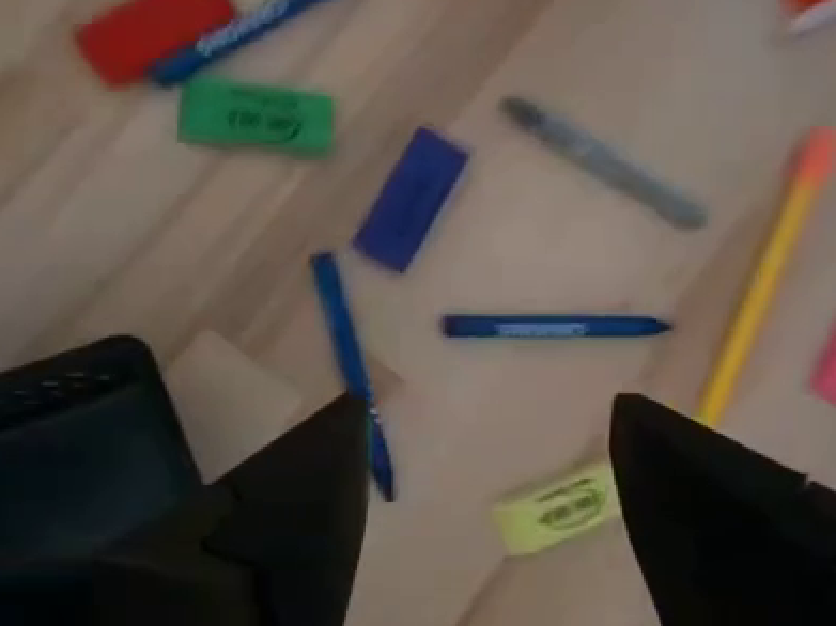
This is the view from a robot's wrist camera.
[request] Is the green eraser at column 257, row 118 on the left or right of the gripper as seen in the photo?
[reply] That's left.
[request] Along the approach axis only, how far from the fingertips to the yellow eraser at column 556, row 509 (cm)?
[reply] Approx. 11.5 cm.
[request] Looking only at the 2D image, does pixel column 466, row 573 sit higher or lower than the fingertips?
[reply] Pixel column 466, row 573 is lower in the 2D image.
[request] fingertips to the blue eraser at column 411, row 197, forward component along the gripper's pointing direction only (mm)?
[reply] Approx. 141 mm.
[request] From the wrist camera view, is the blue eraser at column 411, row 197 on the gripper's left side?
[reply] yes
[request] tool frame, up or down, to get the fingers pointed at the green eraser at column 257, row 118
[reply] For pointing at the green eraser at column 257, row 118, the required vertical shift in gripper coordinates is up.
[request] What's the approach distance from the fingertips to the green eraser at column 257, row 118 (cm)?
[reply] Approximately 13.5 cm.
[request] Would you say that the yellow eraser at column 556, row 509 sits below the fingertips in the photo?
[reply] Yes.
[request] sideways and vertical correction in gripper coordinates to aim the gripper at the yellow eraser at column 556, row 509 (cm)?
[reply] Go 3.3 cm to the right and 9.8 cm down.
